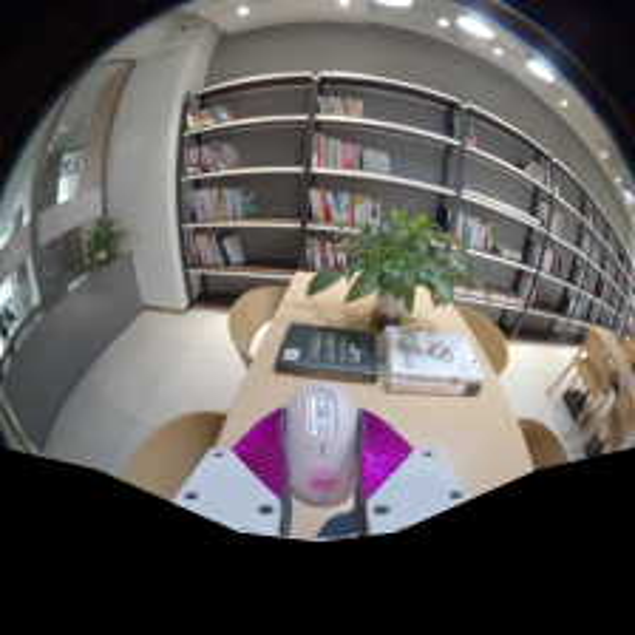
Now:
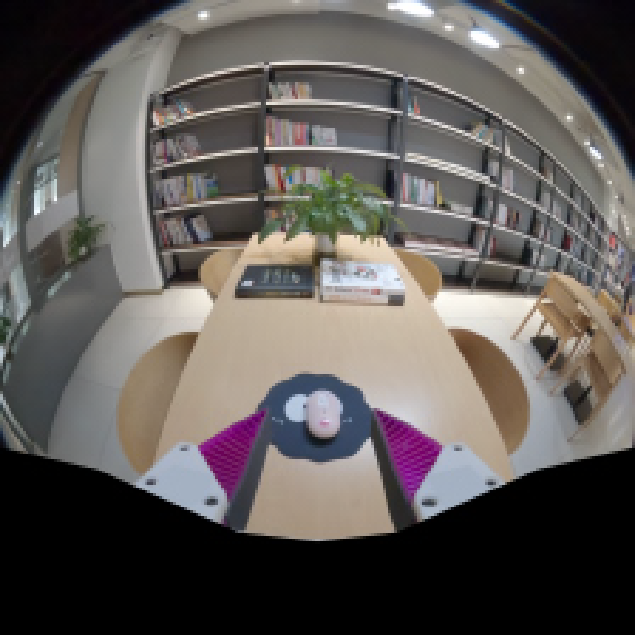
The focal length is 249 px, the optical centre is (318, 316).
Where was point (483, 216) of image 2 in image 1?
[530, 263]
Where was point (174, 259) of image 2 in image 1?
[202, 279]
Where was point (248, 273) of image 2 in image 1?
[291, 335]
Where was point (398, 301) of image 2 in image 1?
[473, 391]
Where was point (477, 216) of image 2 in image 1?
[525, 263]
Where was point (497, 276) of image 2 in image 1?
[535, 324]
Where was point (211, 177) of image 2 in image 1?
[248, 194]
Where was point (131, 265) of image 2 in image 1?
[155, 278]
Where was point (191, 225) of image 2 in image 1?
[223, 244]
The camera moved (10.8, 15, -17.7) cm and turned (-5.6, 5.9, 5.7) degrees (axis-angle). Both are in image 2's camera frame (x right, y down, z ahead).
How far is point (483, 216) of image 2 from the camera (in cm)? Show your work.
In image 1: (530, 263)
Lens distortion: too large to triangulate
Depth by eye ~ 200.0 cm
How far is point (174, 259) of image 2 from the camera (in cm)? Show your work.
In image 1: (202, 279)
Lens distortion: too large to triangulate
Depth by eye ~ 241.1 cm
